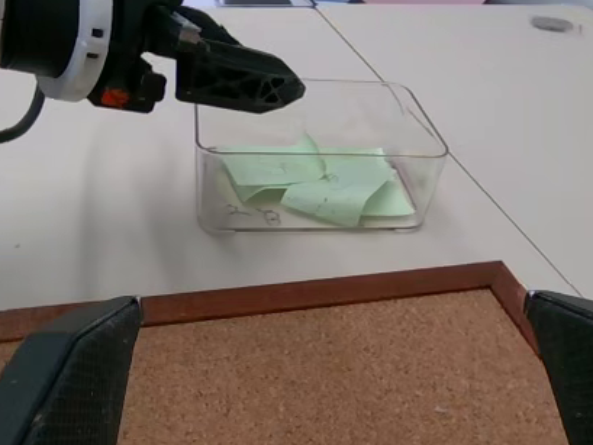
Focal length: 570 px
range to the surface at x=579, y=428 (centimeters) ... 8
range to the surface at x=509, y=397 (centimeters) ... 25
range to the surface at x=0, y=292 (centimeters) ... 29
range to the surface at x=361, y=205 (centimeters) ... 36
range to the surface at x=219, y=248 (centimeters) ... 34
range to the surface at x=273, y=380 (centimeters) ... 25
